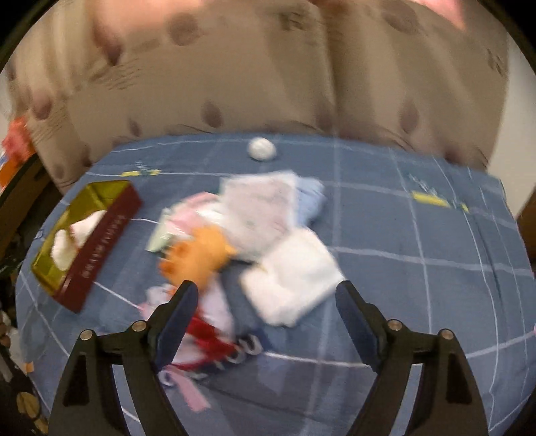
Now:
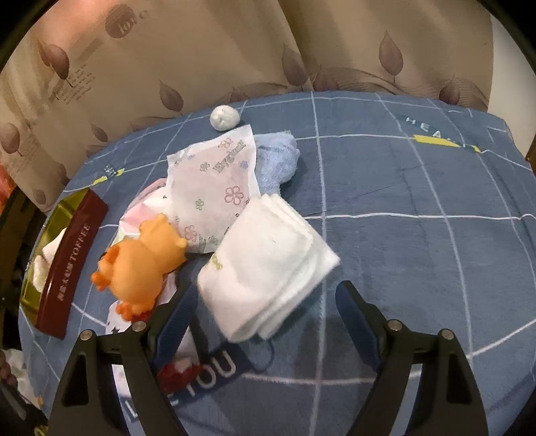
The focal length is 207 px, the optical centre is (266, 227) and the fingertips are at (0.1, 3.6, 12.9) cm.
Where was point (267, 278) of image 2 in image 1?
[301, 284]
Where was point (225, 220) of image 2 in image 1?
[267, 239]
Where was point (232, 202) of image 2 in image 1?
[274, 227]
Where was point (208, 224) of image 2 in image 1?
[253, 240]
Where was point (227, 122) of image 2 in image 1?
[266, 155]
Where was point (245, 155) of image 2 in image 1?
[289, 195]
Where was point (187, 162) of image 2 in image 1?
[241, 189]
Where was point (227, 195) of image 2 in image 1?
[271, 222]
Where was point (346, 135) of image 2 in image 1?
[359, 185]
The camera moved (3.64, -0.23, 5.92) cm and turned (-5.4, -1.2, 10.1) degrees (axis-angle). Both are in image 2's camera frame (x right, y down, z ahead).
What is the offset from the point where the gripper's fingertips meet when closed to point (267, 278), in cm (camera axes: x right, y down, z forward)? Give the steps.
Same point in image 1: (301, 284)
Lens distortion: small
With the camera's turn undone = (301, 284) rotated by (5.4, 1.2, -10.1) degrees = (312, 257)
Disparity in x = 312 - 267 = 45 px
Pixels from centre = 312 - 266 = 46 px
Depth = (focal length × move right - pixels from centre × move ahead) / disparity = (207 × 3.64 - 46 × 5.92) / 45 = (753.48 - 272.32) / 45 = 481.16 / 45 = 10.7 cm
Right of the camera = (x - centre x) × depth / focal length = (267 - 266) × 10.7 / 207 = 0.1 cm
Down from the camera = (y - centre y) × depth / focal length = (278 - 227) × 10.7 / 207 = 2.6 cm
From the fingertips = (right, down, depth) - fingertips = (0.1, 2.6, 10.7) - (0.1, 3.6, 12.9) = (0.0, -1.0, -2.2) cm
Between the fingers? maybe
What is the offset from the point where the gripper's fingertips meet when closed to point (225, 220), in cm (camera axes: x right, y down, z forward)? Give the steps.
Same point in image 1: (267, 239)
Lens distortion: small
With the camera's turn undone = (267, 239) rotated by (5.4, 1.2, -10.1) degrees = (272, 219)
Disparity in x = 272 - 225 = 47 px
Pixels from centre = 272 - 266 = 6 px
Depth = (focal length × move right - pixels from centre × move ahead) / disparity = (207 × 3.64 - 6 × 5.92) / 47 = (753.48 - 35.52) / 47 = 717.96 / 47 = 15.3 cm
Right of the camera = (x - centre x) × depth / focal length = (225 - 266) × 15.3 / 207 = -3.0 cm
Down from the camera = (y - centre y) × depth / focal length = (220 - 227) × 15.3 / 207 = -0.5 cm
From the fingertips = (right, down, depth) - fingertips = (-3.0, -0.5, 15.3) - (0.1, 3.6, 12.9) = (-3.1, -4.1, 2.4) cm
Between the fingers? no
